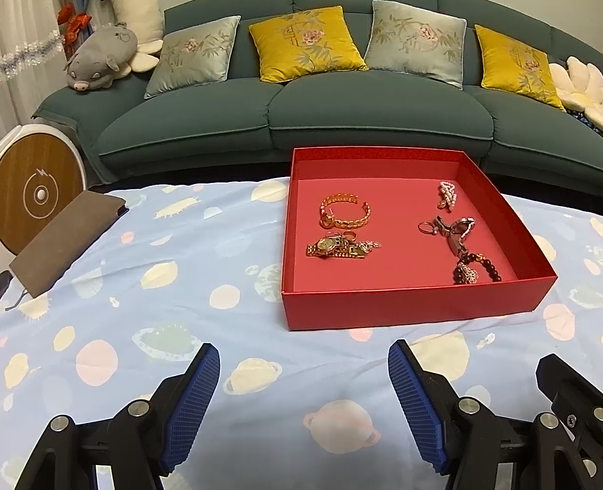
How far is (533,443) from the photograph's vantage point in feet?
0.16

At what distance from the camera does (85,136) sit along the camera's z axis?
0.90 meters

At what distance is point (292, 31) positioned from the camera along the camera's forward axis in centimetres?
99.7

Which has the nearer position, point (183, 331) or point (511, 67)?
point (183, 331)

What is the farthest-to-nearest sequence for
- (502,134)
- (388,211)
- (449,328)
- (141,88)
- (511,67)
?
(141,88)
(511,67)
(502,134)
(388,211)
(449,328)

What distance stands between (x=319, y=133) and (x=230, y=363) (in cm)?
75.5

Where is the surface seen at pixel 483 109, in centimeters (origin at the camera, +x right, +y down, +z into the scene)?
(58.0, -45.4, 76.3)

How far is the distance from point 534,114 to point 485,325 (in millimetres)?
1016

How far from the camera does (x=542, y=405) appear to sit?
153 millimetres

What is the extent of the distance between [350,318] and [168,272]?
19.5 cm

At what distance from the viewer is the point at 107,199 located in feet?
1.34

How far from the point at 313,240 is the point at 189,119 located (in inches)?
31.11

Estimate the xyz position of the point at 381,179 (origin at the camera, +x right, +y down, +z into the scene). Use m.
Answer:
(0.109, -0.092, 0.396)

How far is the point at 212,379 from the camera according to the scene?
0.320 ft

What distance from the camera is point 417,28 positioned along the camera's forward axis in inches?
35.96

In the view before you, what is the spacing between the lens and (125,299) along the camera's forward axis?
27.1 centimetres

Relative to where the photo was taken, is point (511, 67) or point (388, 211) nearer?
point (388, 211)

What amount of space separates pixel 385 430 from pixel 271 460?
0.08 meters

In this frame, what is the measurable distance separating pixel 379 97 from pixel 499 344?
2.657 feet

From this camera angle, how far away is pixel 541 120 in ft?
2.37

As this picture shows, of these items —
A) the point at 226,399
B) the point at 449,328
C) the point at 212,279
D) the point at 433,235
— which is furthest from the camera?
the point at 433,235

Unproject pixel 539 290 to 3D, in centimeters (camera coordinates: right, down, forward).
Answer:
(20.6, 3.4, 19.6)

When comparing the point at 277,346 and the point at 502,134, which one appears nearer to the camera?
the point at 277,346
